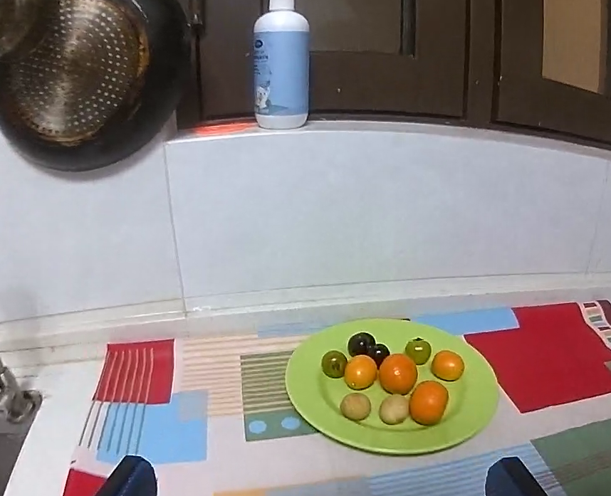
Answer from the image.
- Where along the depth axis is the lime green plate near (473, 420), counting from the camera?
a. 21 centimetres
b. 36 centimetres
- b. 36 centimetres
- Where along the depth axis is pixel (526, 442), counting from the camera?
a. 34 centimetres
b. 18 centimetres
- a. 34 centimetres
- farther from camera: pixel (147, 2) or pixel (325, 349)?
a. pixel (325, 349)
b. pixel (147, 2)
- a. pixel (325, 349)
- Of pixel (364, 122) and the soap bottle near (282, 65), which sits deeper in the scene?
a. pixel (364, 122)
b. the soap bottle near (282, 65)
- a. pixel (364, 122)
